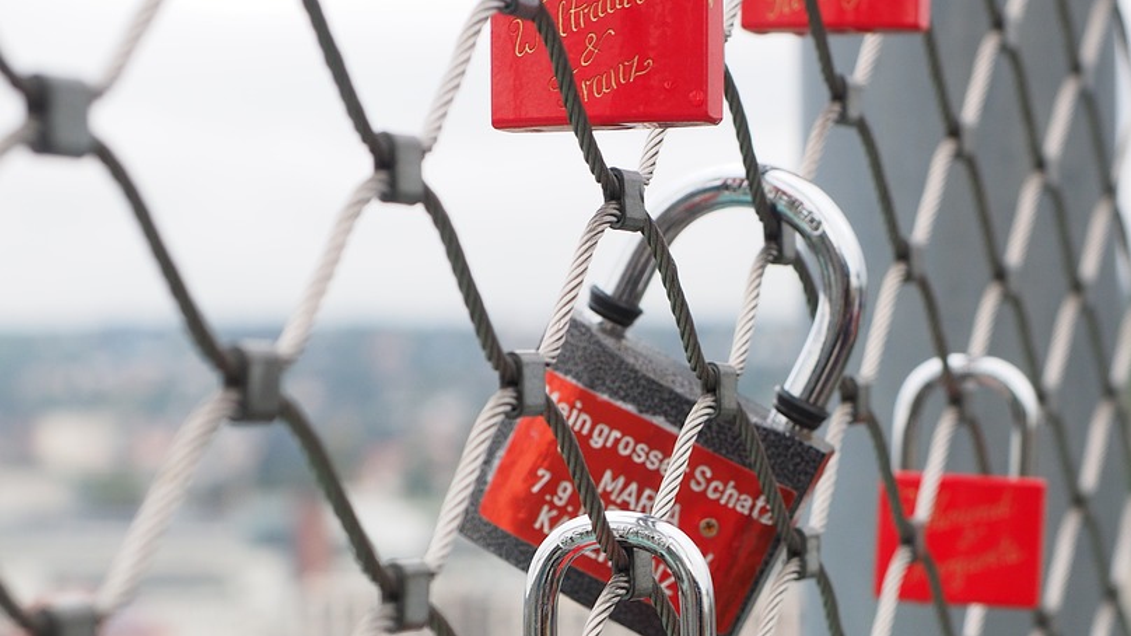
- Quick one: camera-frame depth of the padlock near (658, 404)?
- 54.8cm
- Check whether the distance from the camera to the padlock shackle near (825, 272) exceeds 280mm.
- yes
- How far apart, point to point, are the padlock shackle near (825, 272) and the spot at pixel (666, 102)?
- 7.6cm
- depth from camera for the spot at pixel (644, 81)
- 50.9cm
